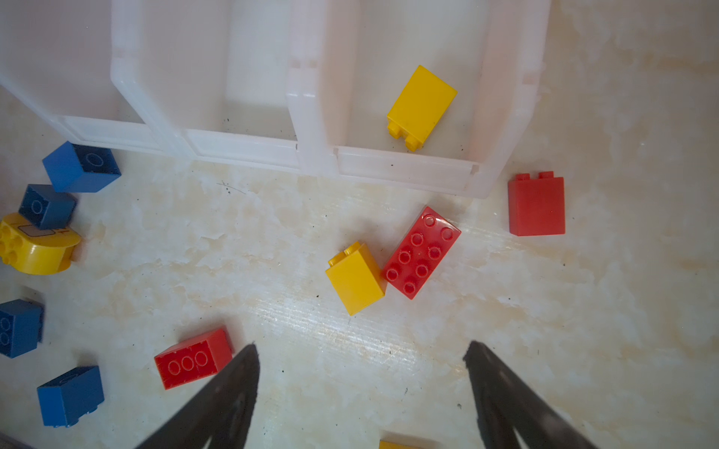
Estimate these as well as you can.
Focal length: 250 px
Compared with the red studded brick @ column 422, row 253, is the red block @ column 536, row 206 further right or left in the photo?

right

Is the gripper located right or left of the containers @ column 240, row 150 in the camera view?

right

Up or down in the image: which way must the loose yellow brick @ column 356, row 277 move to reach the red block @ column 536, row 206?

up

Which direction, right or left, gets the red block @ column 536, row 206 over to the loose yellow brick @ column 356, row 277?

left

With the red studded brick @ column 422, row 253 as the fixed target, is the containers @ column 240, row 150 moved down or up in the image?

down

